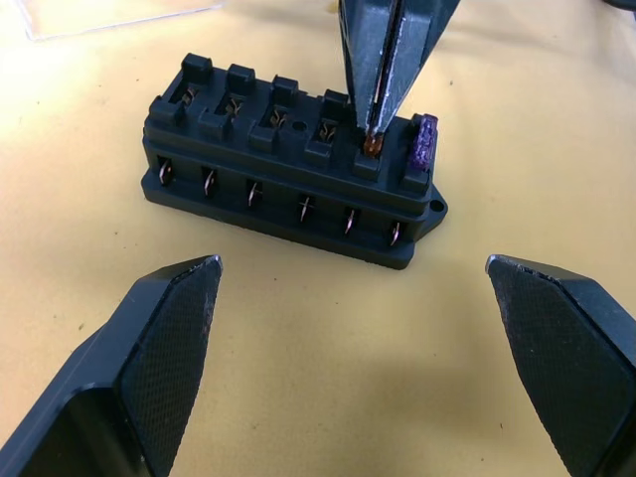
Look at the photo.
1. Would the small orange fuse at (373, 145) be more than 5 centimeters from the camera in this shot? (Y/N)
Y
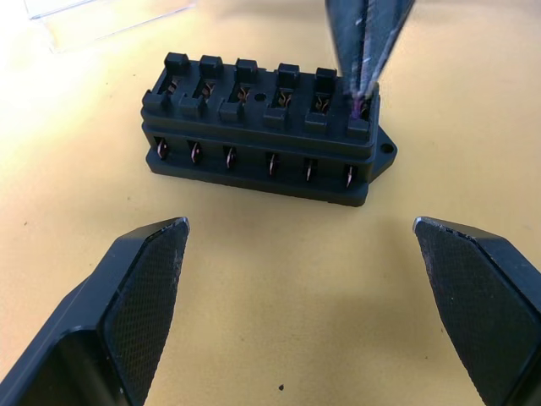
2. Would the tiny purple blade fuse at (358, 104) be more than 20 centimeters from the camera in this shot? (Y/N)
N
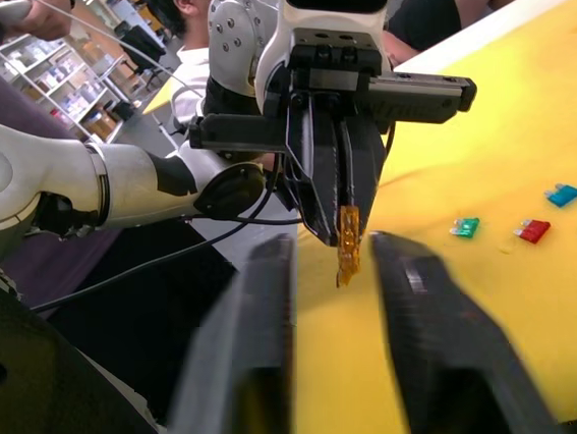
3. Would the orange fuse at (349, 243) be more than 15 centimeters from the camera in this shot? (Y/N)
N
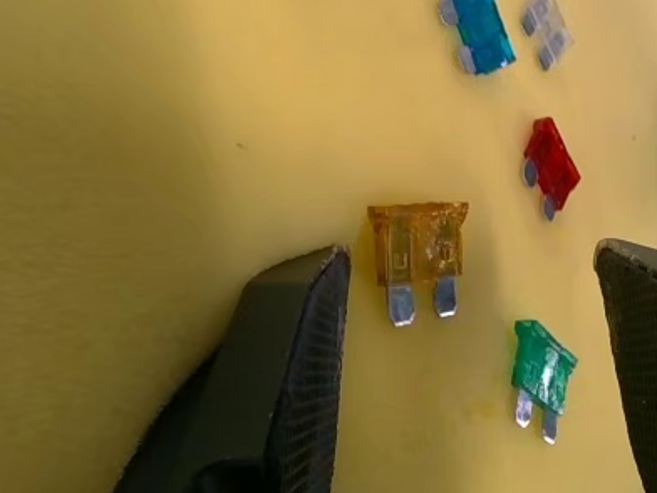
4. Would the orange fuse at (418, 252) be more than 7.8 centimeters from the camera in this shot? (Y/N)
Y
